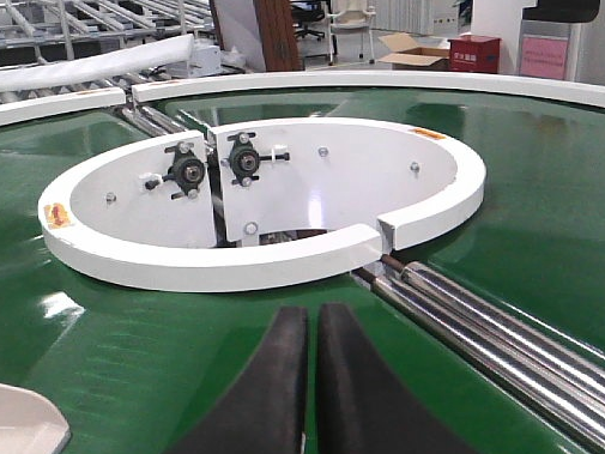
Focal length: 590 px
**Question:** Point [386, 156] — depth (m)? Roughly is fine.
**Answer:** roughly 1.07 metres

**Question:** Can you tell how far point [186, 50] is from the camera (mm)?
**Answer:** roughly 1884 millimetres

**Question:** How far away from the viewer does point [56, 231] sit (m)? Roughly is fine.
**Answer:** roughly 0.71 metres

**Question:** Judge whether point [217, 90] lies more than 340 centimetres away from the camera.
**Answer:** no

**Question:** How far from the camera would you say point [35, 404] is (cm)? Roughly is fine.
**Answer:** roughly 46 centimetres

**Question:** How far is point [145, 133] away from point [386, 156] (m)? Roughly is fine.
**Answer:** roughly 0.52 metres

